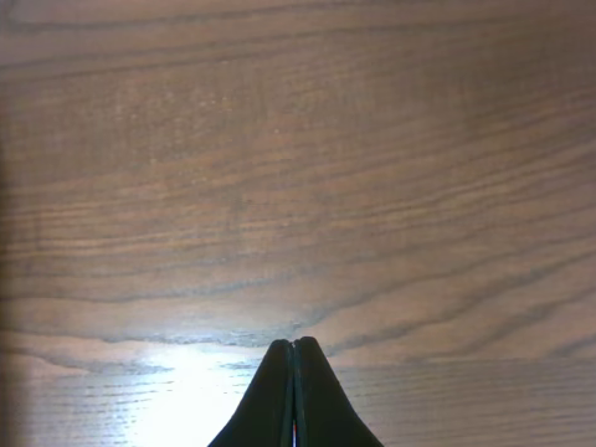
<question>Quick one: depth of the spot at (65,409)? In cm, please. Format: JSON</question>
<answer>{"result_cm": 26.4}</answer>
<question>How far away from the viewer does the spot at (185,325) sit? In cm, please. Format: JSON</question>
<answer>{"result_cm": 25.2}</answer>
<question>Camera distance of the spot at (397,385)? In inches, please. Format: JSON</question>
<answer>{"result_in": 9.3}</answer>
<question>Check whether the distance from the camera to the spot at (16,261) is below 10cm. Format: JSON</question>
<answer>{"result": false}</answer>
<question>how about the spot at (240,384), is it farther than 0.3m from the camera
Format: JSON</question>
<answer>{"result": false}</answer>
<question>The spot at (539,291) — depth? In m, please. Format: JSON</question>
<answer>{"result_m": 0.225}</answer>
